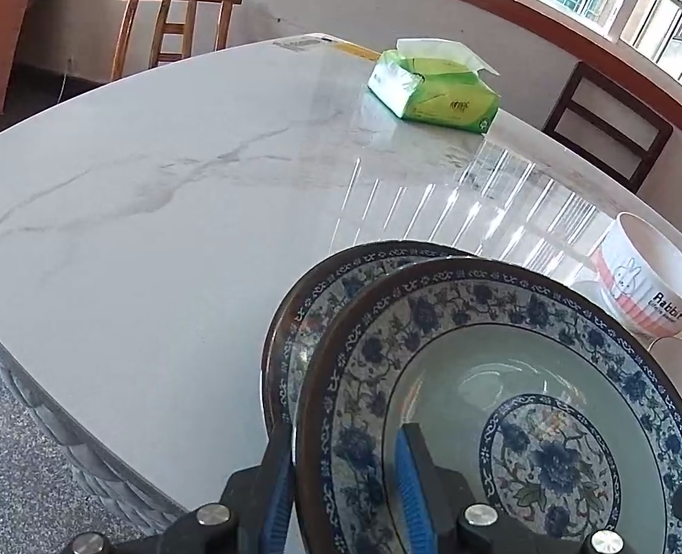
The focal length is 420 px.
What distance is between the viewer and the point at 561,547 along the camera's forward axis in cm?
6.6

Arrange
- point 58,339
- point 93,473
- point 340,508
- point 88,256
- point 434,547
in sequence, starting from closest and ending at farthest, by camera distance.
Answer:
point 434,547 → point 340,508 → point 58,339 → point 88,256 → point 93,473

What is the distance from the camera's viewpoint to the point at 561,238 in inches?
14.44

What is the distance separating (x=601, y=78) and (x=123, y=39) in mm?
1421

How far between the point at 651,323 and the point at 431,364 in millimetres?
231

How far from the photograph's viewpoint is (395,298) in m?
0.163

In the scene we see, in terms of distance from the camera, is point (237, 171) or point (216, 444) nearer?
point (216, 444)

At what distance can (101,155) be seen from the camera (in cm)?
27.6

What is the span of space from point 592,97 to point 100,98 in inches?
46.38

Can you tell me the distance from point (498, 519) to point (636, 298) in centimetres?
27.5

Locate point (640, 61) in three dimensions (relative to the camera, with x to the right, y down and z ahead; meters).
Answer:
(0.887, -0.681, 0.914)

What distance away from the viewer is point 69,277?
0.193 m

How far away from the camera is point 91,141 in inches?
11.24

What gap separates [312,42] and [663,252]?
592 millimetres

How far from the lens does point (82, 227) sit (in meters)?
0.221

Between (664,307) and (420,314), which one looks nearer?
(420,314)

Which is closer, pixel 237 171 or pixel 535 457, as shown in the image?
pixel 535 457

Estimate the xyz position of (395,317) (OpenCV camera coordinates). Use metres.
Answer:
(0.021, 0.015, 0.160)

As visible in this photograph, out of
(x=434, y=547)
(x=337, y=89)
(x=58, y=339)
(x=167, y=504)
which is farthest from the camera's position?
(x=337, y=89)

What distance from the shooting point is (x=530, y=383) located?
176 mm

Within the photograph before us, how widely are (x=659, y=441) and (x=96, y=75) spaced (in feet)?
7.163

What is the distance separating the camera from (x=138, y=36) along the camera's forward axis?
127.5 centimetres

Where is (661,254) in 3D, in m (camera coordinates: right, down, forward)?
(0.304, -0.030, 0.317)
